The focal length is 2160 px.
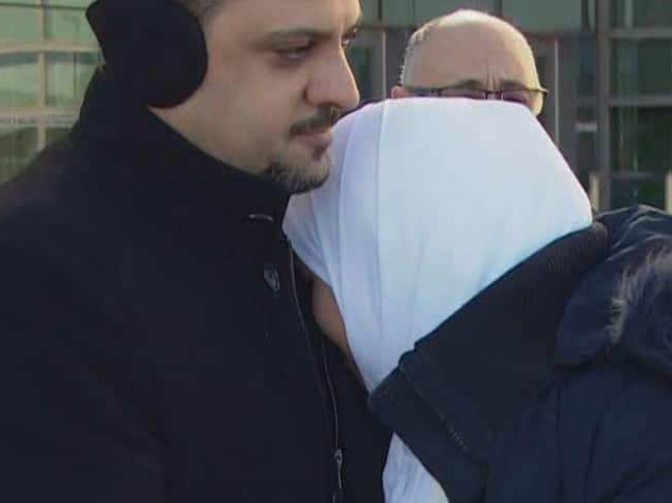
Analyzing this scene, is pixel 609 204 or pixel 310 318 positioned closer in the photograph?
pixel 310 318

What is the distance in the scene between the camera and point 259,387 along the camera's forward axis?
238 cm

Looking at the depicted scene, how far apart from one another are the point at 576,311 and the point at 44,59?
2004 cm

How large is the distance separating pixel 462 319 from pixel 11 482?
0.49 m

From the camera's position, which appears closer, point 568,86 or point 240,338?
point 240,338

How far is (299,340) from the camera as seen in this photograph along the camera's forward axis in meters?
2.46

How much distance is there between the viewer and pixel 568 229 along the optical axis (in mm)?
2307

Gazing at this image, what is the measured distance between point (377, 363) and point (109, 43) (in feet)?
1.53

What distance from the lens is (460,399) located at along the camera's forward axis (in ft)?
7.28

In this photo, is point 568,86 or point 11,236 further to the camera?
point 568,86

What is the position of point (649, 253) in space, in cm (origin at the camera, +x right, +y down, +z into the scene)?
(33, 0, 227)

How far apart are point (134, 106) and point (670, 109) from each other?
2751 centimetres

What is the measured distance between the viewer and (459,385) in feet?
7.28

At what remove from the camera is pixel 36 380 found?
219 centimetres

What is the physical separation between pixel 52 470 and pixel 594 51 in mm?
27686

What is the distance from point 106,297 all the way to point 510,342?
425 millimetres

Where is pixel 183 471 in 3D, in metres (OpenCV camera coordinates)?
(-0.16, 0.23, 2.31)

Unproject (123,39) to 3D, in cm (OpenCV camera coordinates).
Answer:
(-23, -23, 240)

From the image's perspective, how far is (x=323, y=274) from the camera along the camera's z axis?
2.45 m

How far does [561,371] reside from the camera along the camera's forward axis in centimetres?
221

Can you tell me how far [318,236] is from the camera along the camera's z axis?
2450mm
